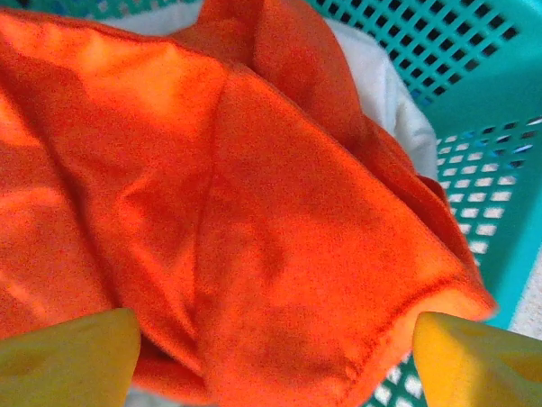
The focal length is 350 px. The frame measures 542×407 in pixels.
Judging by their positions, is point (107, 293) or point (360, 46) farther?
point (360, 46)

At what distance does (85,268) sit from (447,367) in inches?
5.05

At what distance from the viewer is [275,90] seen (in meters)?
0.14

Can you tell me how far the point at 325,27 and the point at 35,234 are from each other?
0.516ft

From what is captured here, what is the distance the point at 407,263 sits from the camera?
13.2 centimetres

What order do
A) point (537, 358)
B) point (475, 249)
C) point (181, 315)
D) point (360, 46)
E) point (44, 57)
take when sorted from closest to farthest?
point (537, 358) < point (44, 57) < point (181, 315) < point (475, 249) < point (360, 46)

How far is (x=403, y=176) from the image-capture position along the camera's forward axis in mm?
141

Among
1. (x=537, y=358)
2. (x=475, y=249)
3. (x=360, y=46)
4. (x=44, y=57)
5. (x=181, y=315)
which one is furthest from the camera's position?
(x=360, y=46)

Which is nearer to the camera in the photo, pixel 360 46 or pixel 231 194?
pixel 231 194

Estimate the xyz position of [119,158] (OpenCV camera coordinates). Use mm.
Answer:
(-64, -19, 147)

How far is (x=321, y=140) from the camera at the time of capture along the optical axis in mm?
138

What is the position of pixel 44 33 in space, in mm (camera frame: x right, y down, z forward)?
(-78, -59, 119)

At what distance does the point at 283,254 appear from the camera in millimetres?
148

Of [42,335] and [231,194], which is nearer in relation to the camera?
[42,335]

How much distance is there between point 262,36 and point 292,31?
0.043ft

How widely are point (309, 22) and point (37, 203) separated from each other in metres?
0.14

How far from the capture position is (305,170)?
14.0cm

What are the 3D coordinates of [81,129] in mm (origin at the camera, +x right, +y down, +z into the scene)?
(-77, -30, 141)

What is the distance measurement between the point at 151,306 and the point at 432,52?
229mm

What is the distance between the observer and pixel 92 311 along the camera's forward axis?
0.454 ft

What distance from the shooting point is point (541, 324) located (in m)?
0.28

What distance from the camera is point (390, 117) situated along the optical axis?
21.5cm
